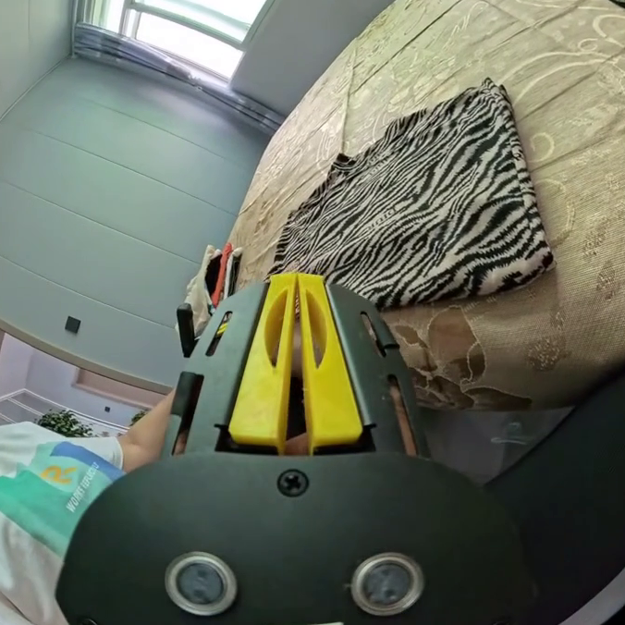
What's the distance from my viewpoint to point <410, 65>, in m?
0.510 m.

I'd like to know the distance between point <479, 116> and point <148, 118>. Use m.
3.247 m.

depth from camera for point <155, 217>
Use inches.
81.7 in.

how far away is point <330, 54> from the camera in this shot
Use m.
1.639 m.

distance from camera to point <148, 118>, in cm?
197.4 cm.

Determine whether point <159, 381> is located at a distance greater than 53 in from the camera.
Yep.

